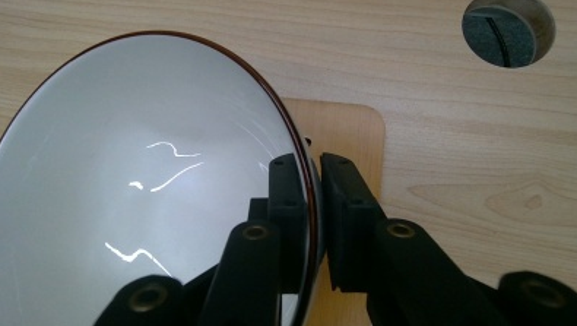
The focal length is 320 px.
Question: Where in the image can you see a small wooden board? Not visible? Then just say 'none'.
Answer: (349,139)

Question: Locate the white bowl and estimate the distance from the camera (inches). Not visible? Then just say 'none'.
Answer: (140,186), 6.6 in

